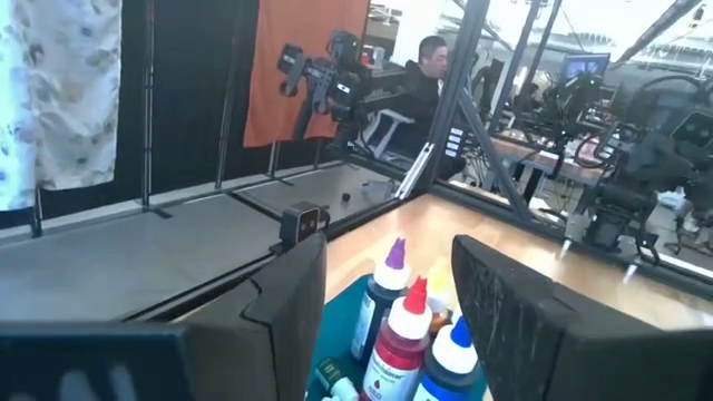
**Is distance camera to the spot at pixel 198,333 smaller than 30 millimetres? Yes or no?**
No.

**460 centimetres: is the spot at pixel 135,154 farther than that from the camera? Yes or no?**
No.

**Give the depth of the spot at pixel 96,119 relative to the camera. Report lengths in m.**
1.710 metres.

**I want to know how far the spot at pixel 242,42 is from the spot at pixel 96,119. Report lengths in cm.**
101.3 centimetres.

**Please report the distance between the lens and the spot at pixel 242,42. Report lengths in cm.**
231.1 centimetres.

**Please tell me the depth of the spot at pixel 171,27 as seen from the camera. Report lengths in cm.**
191.8 centimetres.

